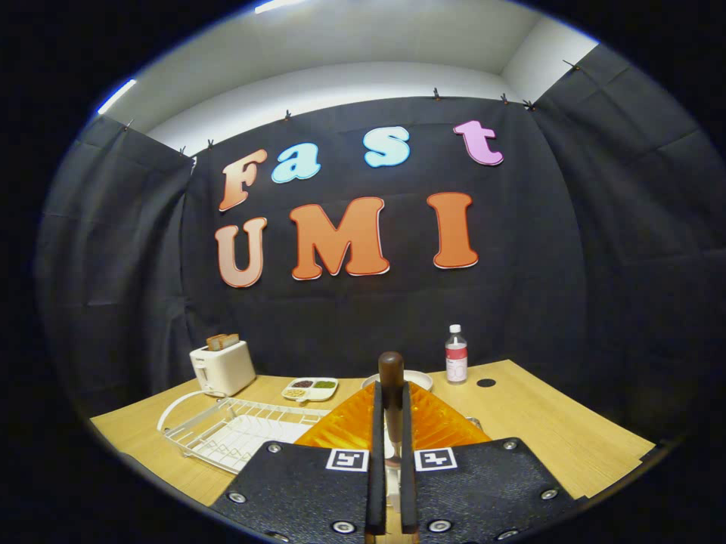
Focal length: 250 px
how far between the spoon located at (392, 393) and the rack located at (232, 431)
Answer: About 0.491 meters.
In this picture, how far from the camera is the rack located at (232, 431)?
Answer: About 0.363 meters.
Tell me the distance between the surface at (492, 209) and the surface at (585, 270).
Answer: About 0.453 meters.
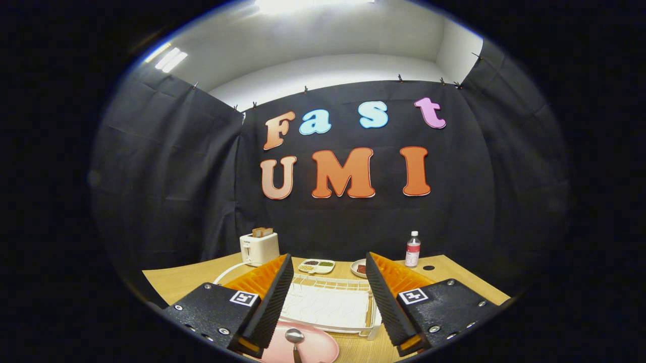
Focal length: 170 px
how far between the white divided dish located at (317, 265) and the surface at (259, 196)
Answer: About 0.650 meters.
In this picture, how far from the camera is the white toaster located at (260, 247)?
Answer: About 0.612 meters.
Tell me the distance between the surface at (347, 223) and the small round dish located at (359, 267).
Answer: About 0.282 meters.
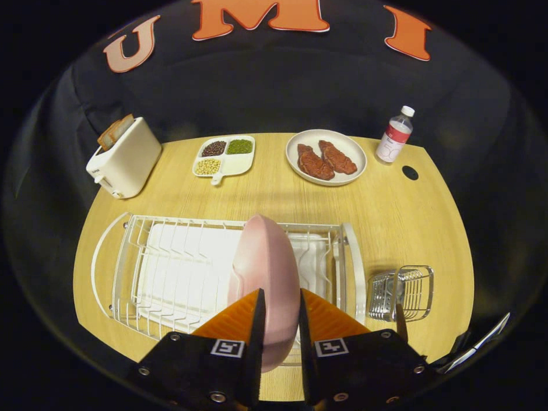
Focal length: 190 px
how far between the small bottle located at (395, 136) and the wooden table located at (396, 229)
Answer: About 0.238 meters.
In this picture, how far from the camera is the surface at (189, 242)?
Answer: About 0.325 meters.
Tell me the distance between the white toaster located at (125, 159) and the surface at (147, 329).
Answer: About 0.424 meters.
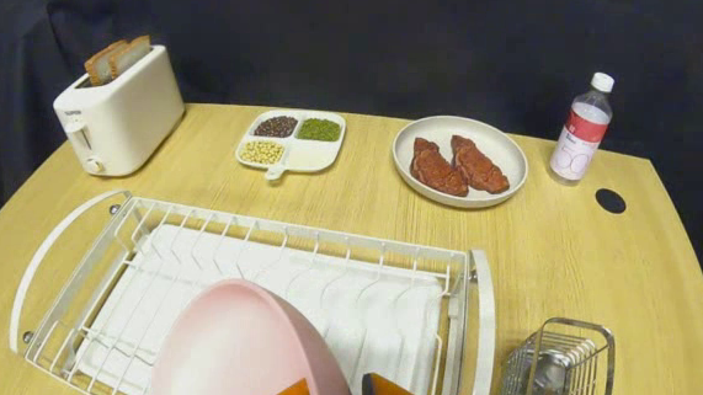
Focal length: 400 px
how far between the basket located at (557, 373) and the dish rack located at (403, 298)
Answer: About 0.174 meters.
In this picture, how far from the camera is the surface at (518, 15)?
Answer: About 0.526 meters.
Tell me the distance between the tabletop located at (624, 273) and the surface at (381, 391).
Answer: About 0.438 meters.
